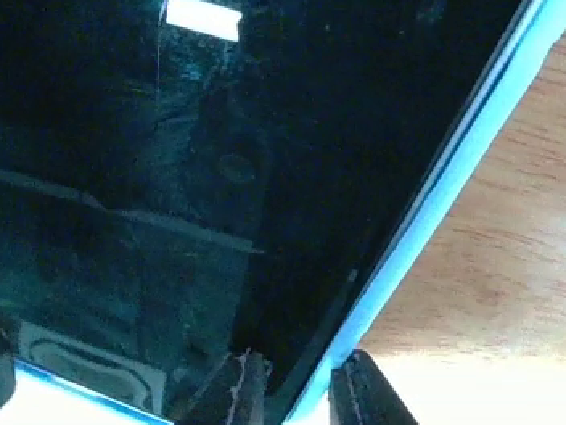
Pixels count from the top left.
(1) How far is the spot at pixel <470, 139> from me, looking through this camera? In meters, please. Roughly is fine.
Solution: 0.07 meters
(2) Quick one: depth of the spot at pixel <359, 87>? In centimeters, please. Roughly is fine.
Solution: 6 centimeters
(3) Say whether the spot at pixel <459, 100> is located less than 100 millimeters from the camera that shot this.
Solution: yes
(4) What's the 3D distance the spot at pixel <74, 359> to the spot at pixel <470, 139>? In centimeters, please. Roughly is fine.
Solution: 7 centimeters
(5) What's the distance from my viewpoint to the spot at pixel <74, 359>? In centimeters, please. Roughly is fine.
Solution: 10 centimeters
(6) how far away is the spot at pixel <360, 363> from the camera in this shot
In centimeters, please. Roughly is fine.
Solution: 9 centimeters
